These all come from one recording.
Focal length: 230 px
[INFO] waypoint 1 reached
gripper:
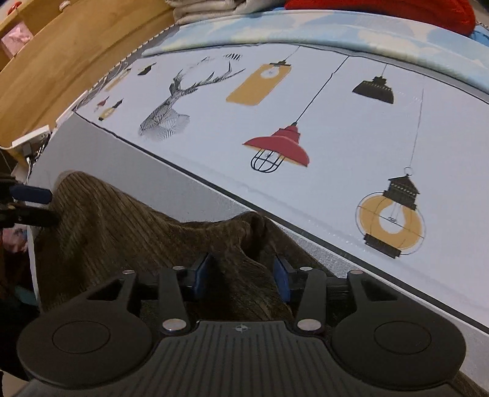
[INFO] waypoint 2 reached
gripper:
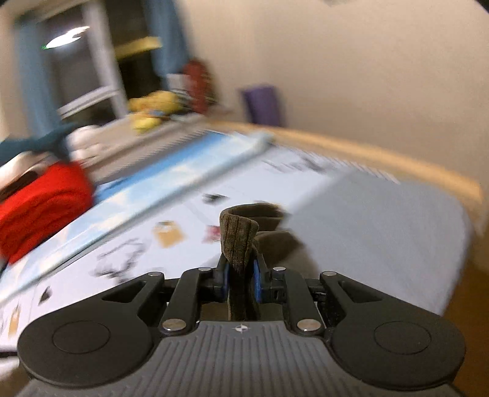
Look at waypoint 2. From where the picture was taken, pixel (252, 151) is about 88.7 cm away.
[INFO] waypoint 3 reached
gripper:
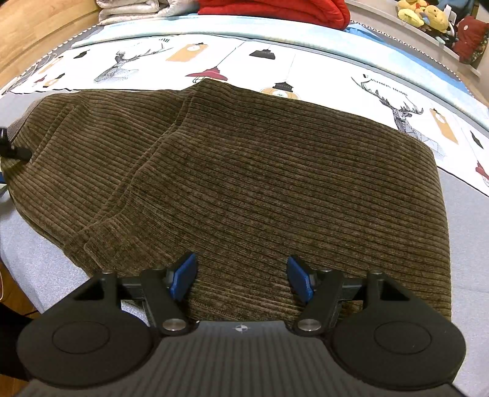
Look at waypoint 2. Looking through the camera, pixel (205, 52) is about 127.2 cm away.
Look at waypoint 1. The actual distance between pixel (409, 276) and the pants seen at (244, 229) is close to 13.5 cm.
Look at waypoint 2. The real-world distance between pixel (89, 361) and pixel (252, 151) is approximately 89.1 cm.
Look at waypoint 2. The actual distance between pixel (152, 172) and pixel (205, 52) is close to 93.0 cm.
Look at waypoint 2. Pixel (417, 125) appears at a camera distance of 70.4 cm.
